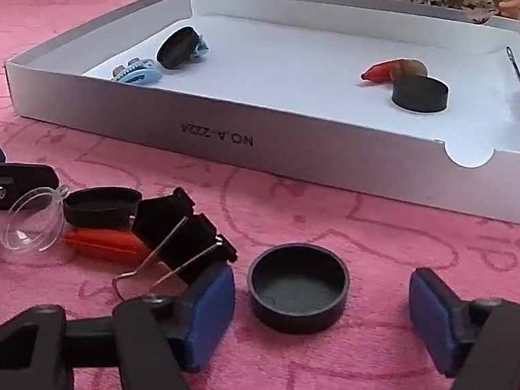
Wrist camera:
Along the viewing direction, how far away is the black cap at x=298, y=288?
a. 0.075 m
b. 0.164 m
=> b
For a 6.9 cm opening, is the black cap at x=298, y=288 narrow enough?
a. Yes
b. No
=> a
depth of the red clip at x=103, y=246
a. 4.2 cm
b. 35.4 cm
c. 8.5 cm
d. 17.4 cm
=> d
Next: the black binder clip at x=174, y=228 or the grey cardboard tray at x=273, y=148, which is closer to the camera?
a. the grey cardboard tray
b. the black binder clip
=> b
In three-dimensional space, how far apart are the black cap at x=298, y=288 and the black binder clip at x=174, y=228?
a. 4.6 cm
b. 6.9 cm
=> a
